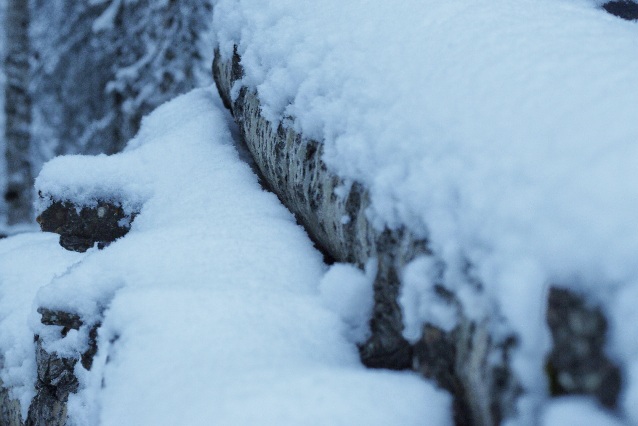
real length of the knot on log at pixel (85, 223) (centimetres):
9.0
